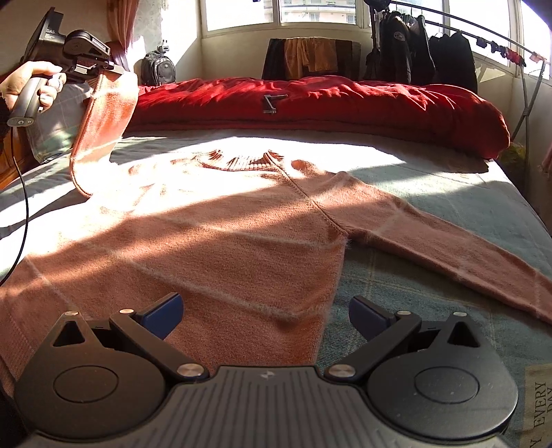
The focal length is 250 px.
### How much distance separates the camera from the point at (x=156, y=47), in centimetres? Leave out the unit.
157

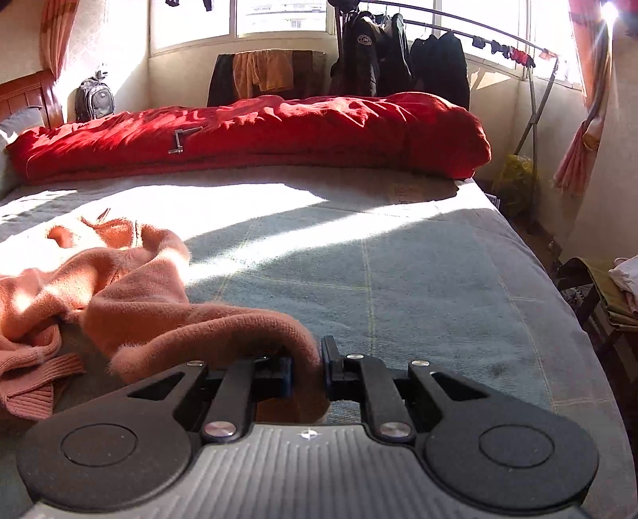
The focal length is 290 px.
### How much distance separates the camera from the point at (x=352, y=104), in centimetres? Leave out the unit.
65

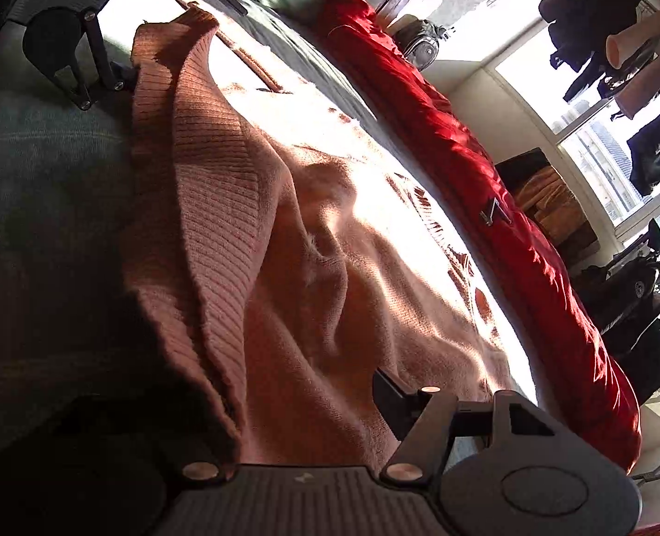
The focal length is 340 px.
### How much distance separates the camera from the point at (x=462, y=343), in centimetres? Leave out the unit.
36

